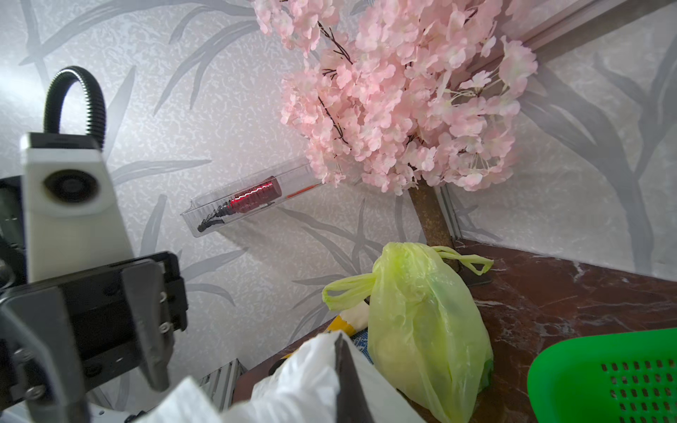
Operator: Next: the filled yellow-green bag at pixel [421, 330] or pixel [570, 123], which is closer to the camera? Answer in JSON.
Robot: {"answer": "filled yellow-green bag at pixel [421, 330]"}
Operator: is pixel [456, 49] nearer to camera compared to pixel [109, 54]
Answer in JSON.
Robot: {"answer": true}
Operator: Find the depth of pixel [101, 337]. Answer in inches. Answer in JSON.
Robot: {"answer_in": 6.1}
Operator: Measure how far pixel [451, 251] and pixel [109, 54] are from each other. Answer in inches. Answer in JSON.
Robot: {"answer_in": 31.2}
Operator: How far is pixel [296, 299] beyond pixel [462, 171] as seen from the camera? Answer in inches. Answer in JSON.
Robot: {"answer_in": 11.0}
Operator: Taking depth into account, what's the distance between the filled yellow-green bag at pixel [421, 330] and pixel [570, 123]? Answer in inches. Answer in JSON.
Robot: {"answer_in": 16.6}
